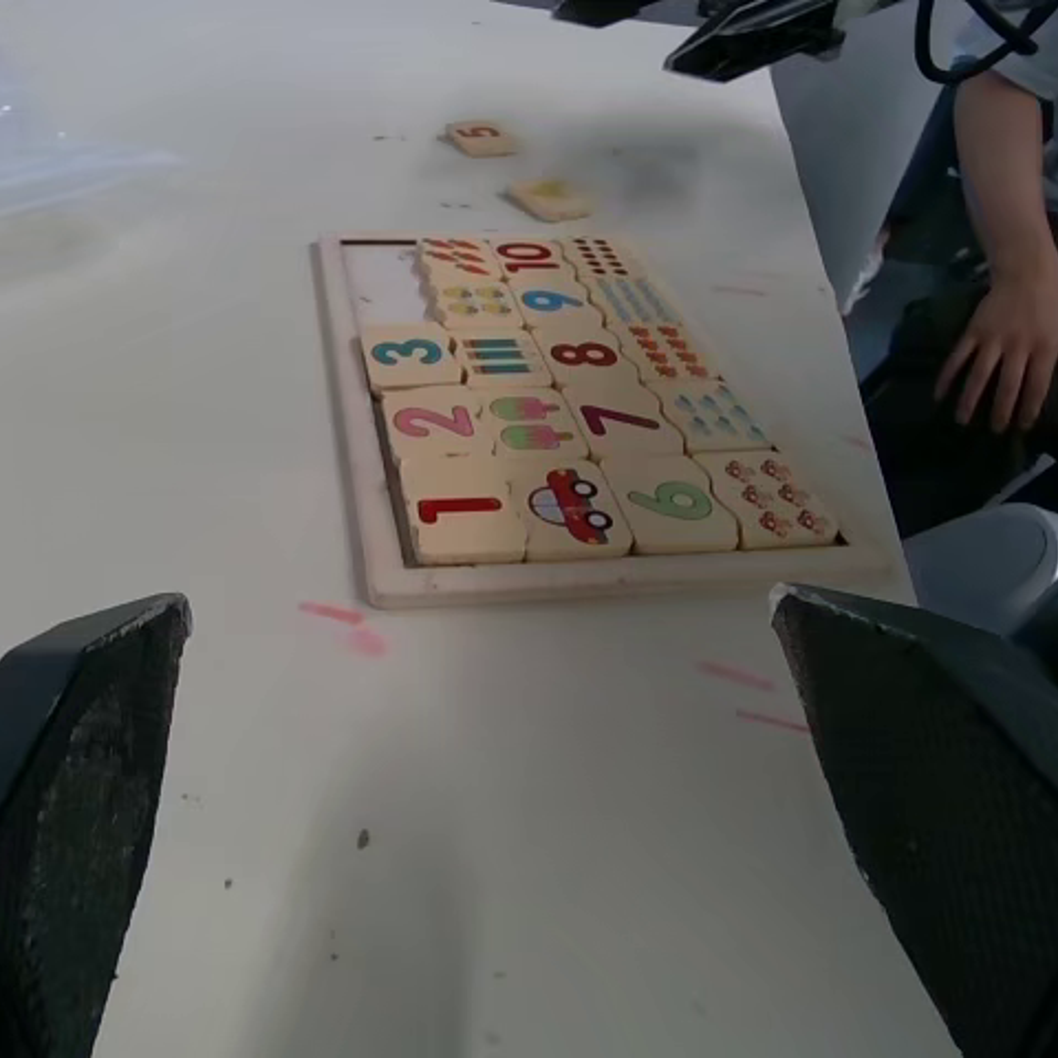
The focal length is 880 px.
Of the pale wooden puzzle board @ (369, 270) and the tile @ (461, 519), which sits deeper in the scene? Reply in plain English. The pale wooden puzzle board sits farther back.
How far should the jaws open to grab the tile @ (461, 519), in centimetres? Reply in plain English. I'd say 2.7 cm.
